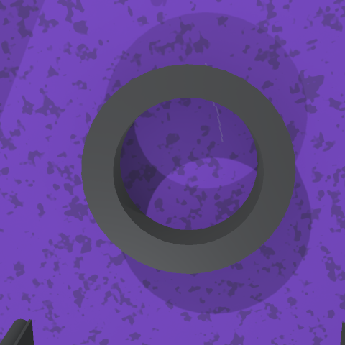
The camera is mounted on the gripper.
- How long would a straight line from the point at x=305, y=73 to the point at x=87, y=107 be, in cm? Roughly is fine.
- 12cm
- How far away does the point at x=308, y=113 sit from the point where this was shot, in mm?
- 258mm
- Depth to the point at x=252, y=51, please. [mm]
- 252mm
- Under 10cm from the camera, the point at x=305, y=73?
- no
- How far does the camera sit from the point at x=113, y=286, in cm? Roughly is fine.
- 28cm
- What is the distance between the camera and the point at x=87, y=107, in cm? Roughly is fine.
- 26cm
